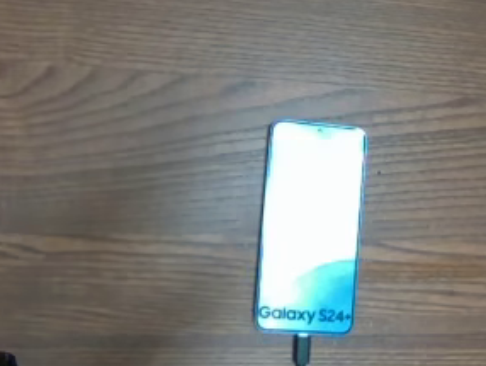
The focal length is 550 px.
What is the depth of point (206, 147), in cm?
41.4
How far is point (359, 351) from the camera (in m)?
0.426
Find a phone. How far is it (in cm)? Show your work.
Position in the image: (311, 218)
Edge pixels: (303, 332), (319, 123)
Apparent span = √((319 − 303)² + (332 − 123)²) = 210 px
Actual span ≈ 15.7 cm
Distance = focal length × actual span ÷ apparent span = 550 × 15.7 ÷ 210 = 41.1 cm
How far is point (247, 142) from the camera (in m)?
0.420
